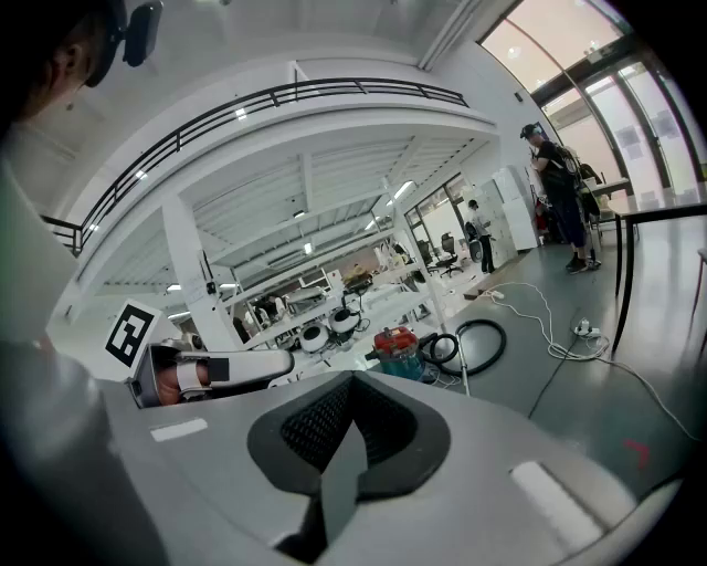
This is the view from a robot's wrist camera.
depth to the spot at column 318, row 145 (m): 1.80
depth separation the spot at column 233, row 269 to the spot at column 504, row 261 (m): 1.30
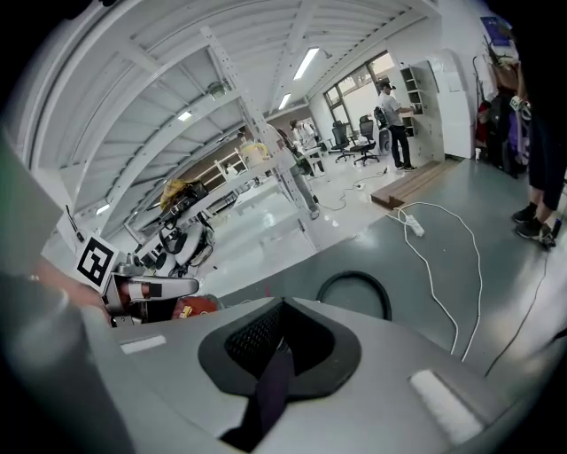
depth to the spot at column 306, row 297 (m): 0.78
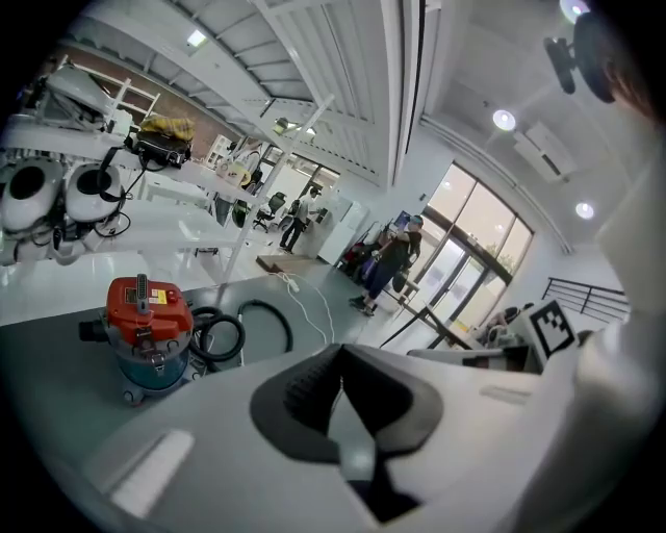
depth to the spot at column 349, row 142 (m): 3.01
